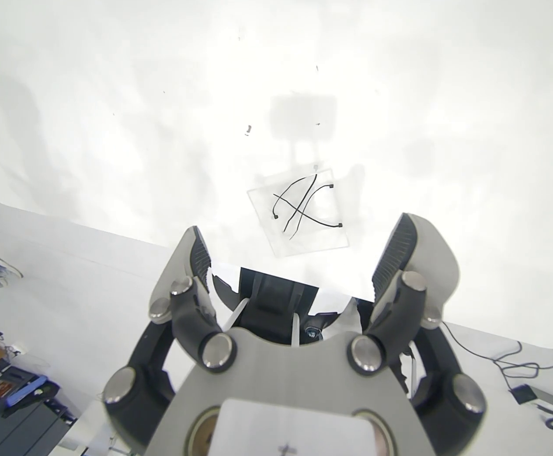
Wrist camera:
Input: Relative to the camera, is the surface at (181, 19) farther off than the surface at (362, 254)? Reply YES or NO.
Output: NO
Input: Relative to the camera, is the surface at (410, 292) farther off than the surface at (504, 229)? Reply YES or NO.
Output: NO
Input: What's the as-the-crow-flies distance from the surface at (363, 143) to the surface at (362, 254)? Tell me briefly.
Output: Around 14.7 centimeters, point to point.
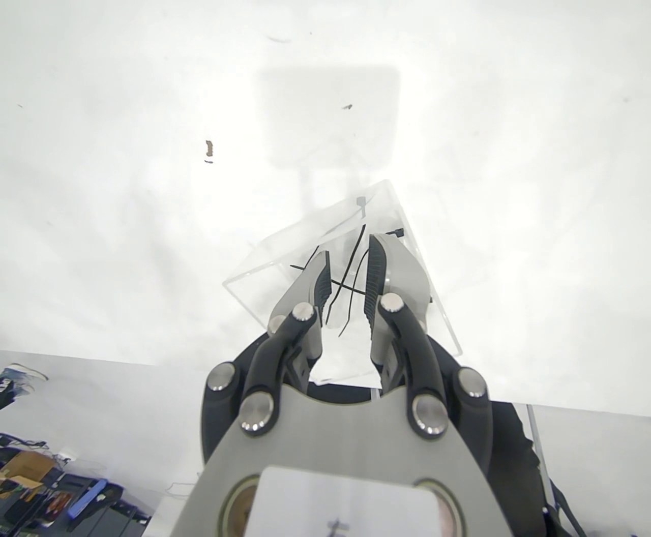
Input: Relative to the camera, is the surface at (378, 262) farther off than the surface at (158, 427)? Reply YES or NO.
Output: NO
Input: What's the as-the-crow-flies distance from the surface at (158, 427) to the surface at (573, 208)? Tell me briefly.
Output: Around 297.9 centimeters, point to point.
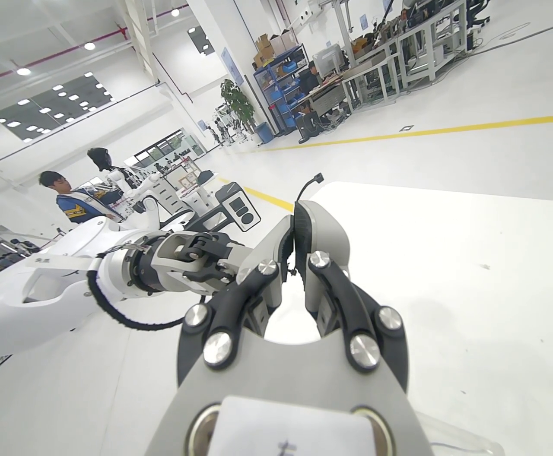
Input: Relative to the camera, is the surface at (377, 321) farther off than the surface at (102, 295)? Reply YES or NO.
Output: NO
Input: What's the as-the-crow-flies distance from the surface at (441, 334) to the surface at (141, 187)? Tell me briefly.
Output: Around 294.7 centimeters, point to point.
